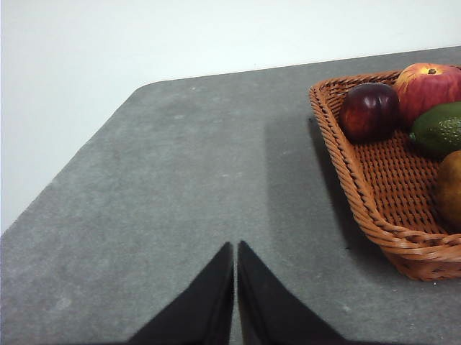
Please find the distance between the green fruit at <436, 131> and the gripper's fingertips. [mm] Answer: Distance is 267 mm.
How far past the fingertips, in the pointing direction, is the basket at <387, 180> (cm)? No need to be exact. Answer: Looks like 18 cm.
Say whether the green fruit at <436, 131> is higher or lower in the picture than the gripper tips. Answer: In the picture, the green fruit at <436, 131> appears higher than the gripper tips.
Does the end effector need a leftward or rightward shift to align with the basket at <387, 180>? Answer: The answer is right.
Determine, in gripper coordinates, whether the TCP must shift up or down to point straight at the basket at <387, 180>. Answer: Move down.
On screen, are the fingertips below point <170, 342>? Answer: No.
